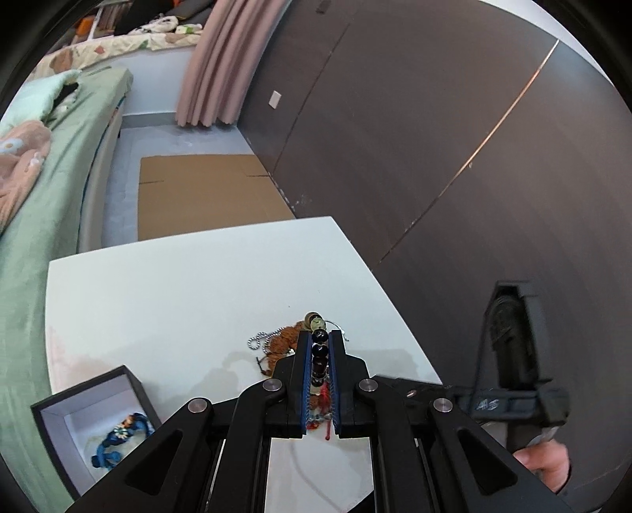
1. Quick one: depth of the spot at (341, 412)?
2.6 inches.
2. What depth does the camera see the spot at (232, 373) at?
8.0 inches.
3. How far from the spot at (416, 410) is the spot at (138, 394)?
6.5 inches.
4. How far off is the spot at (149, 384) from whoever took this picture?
6.3 inches.
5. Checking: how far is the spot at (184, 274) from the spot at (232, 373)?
4.7 inches.
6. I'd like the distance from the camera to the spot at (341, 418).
2.5 inches.
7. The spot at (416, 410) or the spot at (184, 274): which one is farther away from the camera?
The spot at (184, 274).
